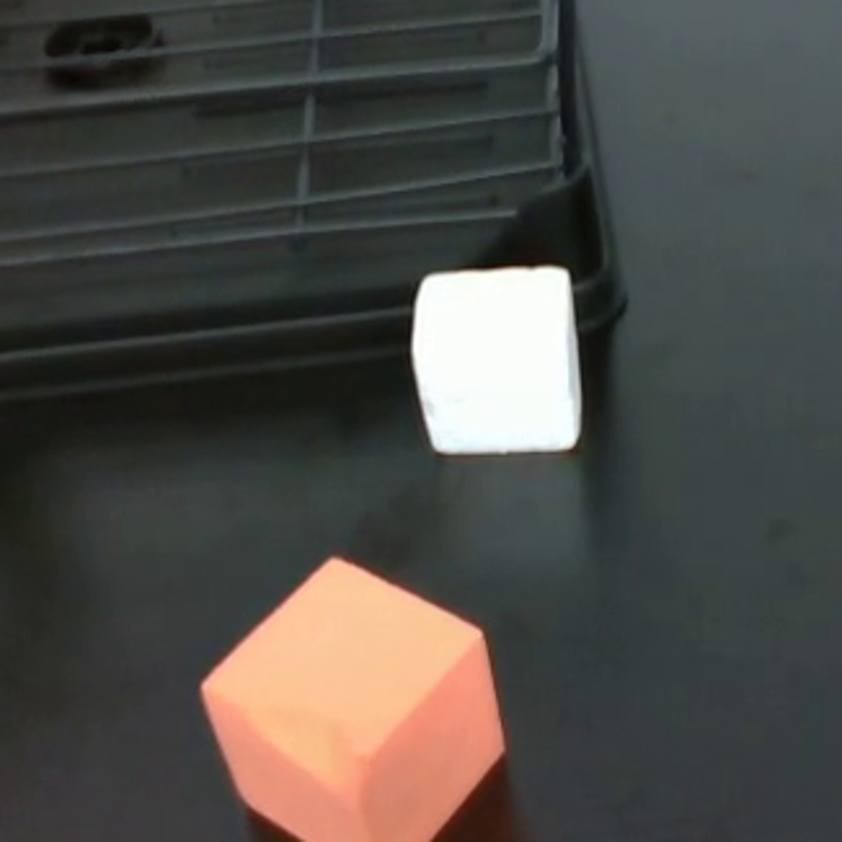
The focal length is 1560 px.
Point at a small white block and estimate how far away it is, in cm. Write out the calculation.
Pixel: (497, 357)
Opposite edges: (490, 272), (501, 453)
Span in pixels = sqrt((501 - 490)**2 + (453 - 272)**2) = 181 px
Actual span ~ 4.4 cm
Depth = focal length * actual span / span in pixels = 1560 * 4.4 / 181 = 37.9 cm
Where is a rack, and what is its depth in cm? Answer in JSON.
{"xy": [164, 189], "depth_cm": 46.0}
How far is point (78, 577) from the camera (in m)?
0.35
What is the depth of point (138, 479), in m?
0.38
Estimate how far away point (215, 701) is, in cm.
28.4
